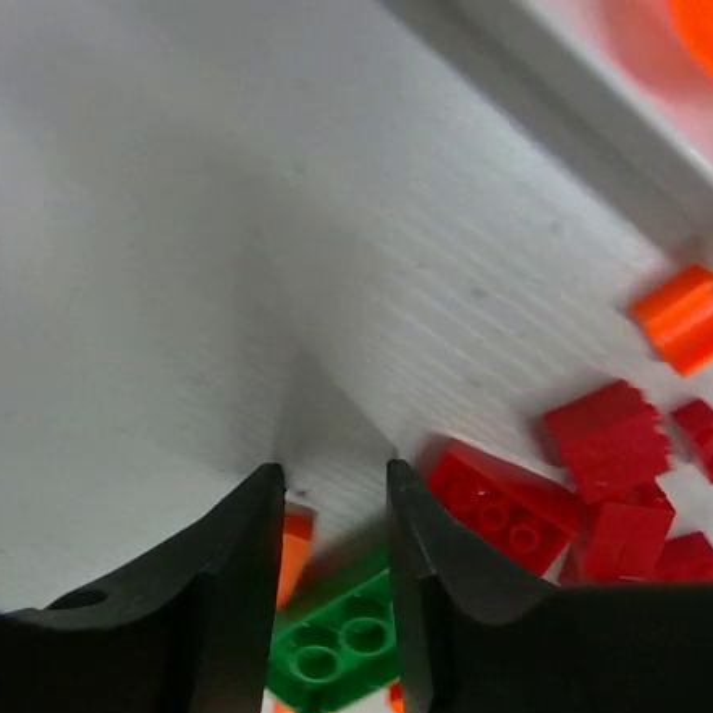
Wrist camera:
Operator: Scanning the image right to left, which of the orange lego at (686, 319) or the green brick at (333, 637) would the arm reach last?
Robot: The green brick.
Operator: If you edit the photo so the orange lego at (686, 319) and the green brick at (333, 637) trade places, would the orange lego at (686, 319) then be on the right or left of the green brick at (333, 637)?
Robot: Left.
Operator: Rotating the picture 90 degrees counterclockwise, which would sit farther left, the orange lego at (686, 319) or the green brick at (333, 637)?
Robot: The orange lego.
